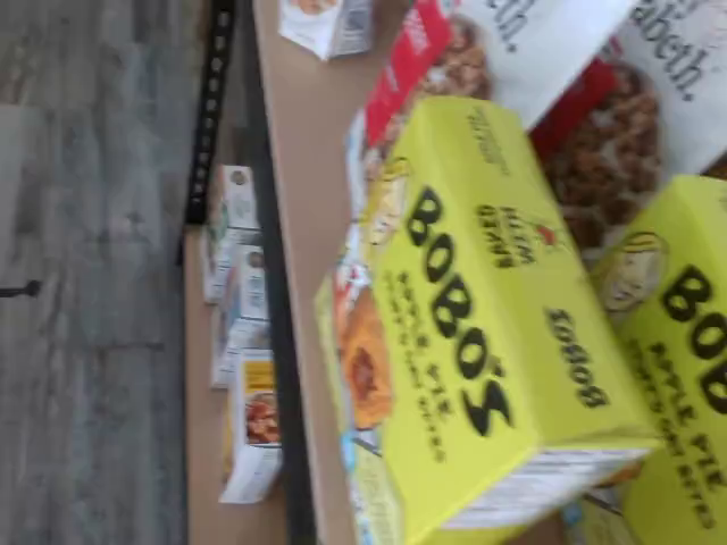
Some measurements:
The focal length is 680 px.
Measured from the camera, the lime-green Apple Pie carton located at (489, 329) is 22.1 centimeters away.
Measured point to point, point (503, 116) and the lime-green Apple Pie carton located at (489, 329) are 10.4 centimeters apart.
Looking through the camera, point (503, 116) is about 28.1 centimeters away.
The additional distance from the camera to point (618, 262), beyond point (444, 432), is 7.4 centimeters.
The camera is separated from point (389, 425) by 28.2 centimeters.
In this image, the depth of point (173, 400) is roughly 109.2 centimeters.
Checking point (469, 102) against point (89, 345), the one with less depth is point (469, 102).
